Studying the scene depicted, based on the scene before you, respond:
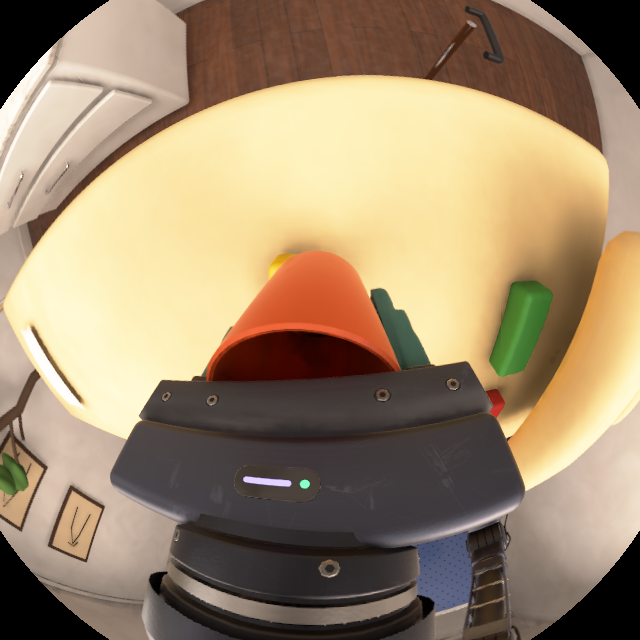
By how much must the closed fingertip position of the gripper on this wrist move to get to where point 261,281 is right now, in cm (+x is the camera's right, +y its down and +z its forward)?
(-5.8, -3.1, 7.5)

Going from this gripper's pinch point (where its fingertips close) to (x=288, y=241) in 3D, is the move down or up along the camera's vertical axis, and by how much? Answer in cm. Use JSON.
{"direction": "up", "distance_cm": 6.5}

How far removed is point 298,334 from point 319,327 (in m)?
0.103

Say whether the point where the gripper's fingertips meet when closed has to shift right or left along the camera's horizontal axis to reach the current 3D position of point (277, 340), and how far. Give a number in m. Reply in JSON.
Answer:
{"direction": "left", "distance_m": 0.025}

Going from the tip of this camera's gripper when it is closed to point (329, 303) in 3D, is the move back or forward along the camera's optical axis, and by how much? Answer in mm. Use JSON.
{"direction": "back", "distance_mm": 82}

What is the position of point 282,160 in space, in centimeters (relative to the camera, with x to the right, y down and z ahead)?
(-3.2, -13.8, 16.5)

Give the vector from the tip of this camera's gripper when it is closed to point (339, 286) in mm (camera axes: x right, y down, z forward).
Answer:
(9, -5, -66)

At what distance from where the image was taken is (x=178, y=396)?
0.065 metres

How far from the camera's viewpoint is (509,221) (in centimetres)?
17.3

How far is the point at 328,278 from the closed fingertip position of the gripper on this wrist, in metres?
0.062

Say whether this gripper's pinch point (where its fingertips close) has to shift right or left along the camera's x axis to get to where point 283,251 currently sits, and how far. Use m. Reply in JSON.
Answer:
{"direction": "left", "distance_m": 0.033}

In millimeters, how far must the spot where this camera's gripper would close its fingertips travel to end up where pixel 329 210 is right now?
96

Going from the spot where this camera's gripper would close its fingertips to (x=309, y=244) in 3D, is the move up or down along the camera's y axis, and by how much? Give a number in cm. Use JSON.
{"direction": "up", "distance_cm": 6.2}

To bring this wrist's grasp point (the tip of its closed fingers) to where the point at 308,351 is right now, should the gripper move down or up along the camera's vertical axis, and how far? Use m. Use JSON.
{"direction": "down", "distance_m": 0.029}

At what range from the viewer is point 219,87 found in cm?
55.6

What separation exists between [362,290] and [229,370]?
0.223 feet

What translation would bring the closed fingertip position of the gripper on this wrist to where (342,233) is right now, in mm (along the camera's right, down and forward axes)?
(22, -70, 47)

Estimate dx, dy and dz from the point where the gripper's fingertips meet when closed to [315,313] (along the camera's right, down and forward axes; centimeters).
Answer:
(0.0, 0.6, -8.9)

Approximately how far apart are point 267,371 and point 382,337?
0.072m

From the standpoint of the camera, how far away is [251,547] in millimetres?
23
